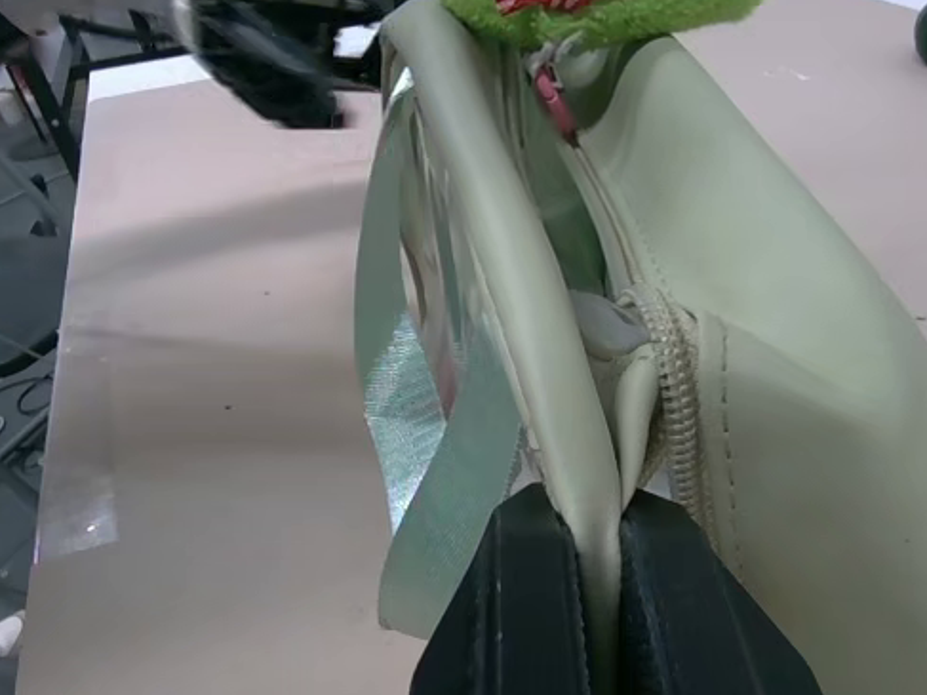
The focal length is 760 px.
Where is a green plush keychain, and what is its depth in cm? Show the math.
Pixel: (526, 12)
Opposite edges: (453, 12), (749, 12)
Size in the image = 749 - 453 = 296 px
True size: about 6.1 cm
Depth = focal length * true size / size in the image = 760 * 6.1 / 296 = 15.7 cm
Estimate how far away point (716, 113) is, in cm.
14.2
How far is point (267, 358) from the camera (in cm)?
35.8
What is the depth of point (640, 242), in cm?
13.5
